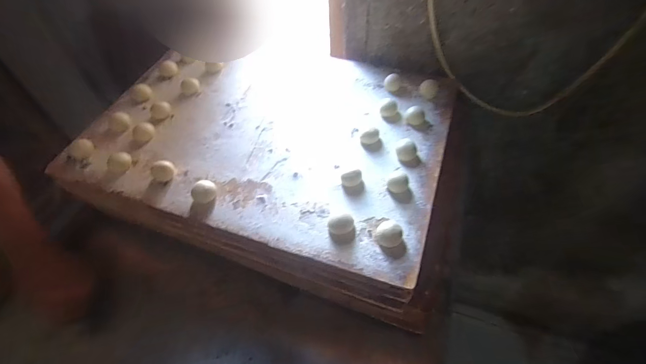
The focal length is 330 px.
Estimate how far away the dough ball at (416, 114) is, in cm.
54.1
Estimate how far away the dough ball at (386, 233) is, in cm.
41.7
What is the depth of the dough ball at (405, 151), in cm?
49.6
